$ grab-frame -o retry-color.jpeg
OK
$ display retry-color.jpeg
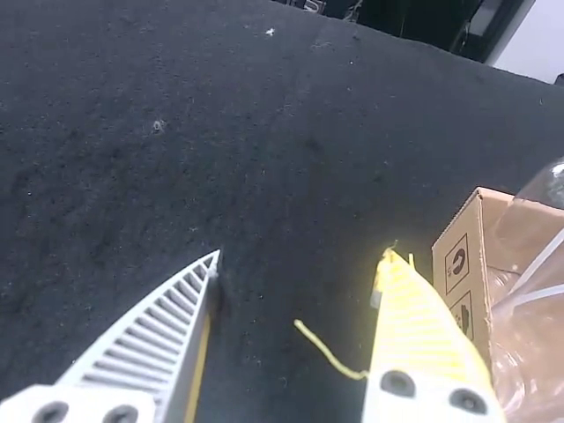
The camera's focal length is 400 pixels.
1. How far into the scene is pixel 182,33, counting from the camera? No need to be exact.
357 mm
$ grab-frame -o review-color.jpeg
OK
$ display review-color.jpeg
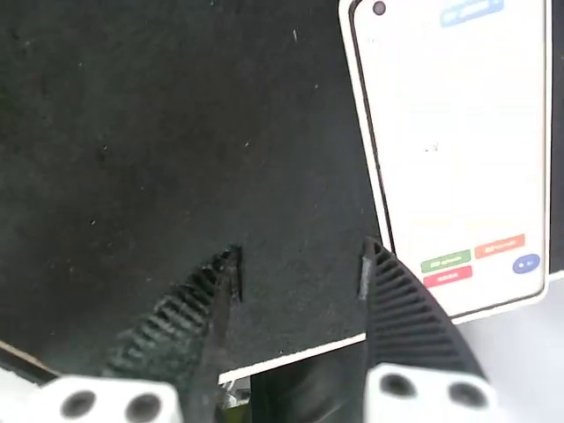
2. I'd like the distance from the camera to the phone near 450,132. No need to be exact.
166 mm
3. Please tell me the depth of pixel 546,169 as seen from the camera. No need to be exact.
176 mm
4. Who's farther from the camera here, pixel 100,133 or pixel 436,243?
Pixel 436,243
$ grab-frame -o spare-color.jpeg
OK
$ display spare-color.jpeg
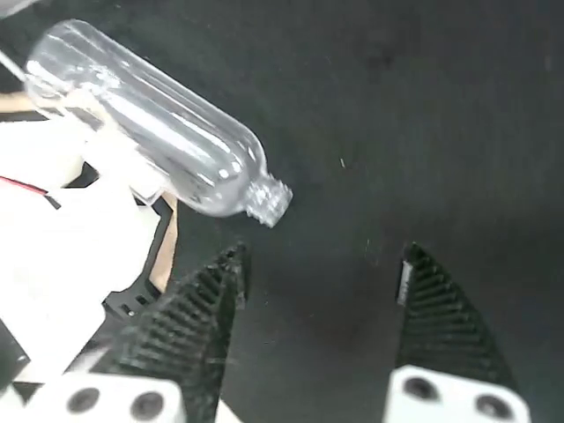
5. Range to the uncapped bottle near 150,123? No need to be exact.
171 mm
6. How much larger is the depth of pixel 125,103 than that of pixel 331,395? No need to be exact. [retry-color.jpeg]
109 mm
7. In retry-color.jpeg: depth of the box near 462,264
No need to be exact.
181 mm
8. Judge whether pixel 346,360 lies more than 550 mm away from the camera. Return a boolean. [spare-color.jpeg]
False
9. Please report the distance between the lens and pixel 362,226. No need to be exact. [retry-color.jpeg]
239 mm
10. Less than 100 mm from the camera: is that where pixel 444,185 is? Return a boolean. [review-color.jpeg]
False
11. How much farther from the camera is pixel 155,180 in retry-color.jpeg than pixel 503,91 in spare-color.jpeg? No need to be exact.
91 mm
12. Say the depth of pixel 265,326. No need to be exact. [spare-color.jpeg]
237 mm
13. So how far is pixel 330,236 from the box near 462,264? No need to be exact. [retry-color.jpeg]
73 mm
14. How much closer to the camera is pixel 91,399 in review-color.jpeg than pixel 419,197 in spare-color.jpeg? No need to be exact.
103 mm
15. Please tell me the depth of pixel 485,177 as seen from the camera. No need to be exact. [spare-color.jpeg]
169 mm
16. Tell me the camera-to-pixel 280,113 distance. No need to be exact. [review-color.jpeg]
162 mm
